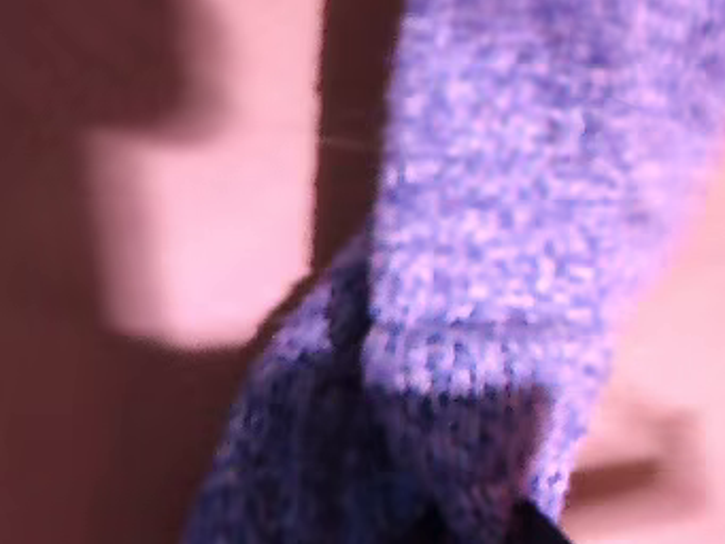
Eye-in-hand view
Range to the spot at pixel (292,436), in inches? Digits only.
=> 5.1
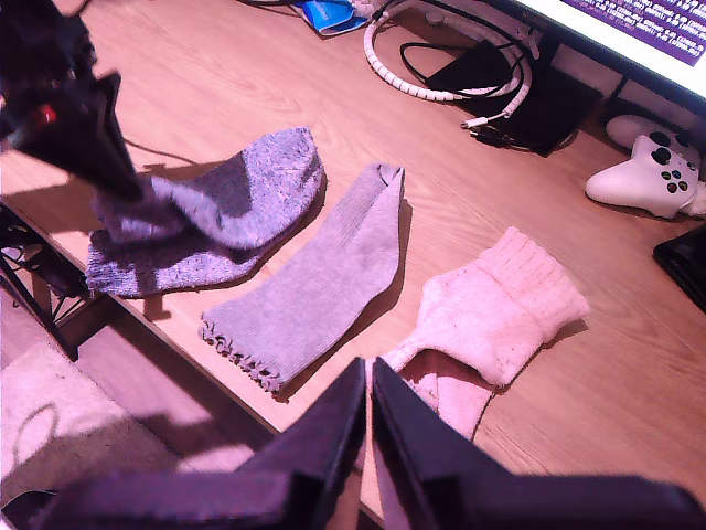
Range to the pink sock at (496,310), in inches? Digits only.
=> 16.4
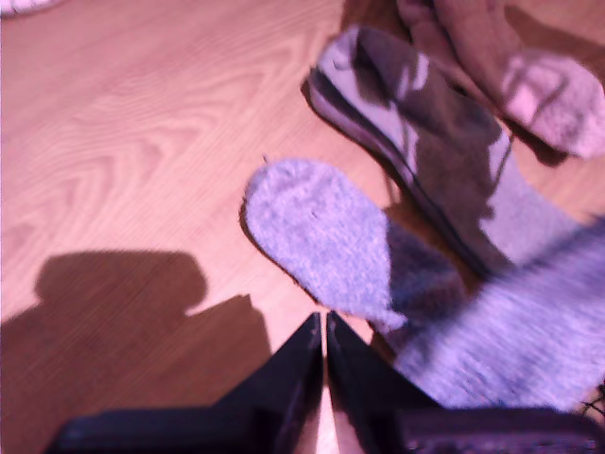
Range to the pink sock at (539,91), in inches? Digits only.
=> 13.5
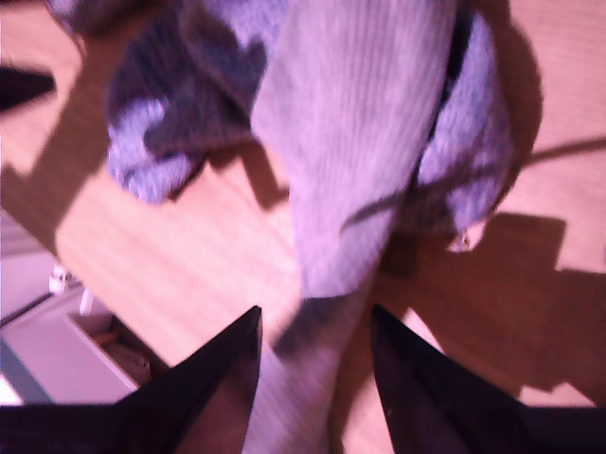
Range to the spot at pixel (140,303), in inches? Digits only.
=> 10.4
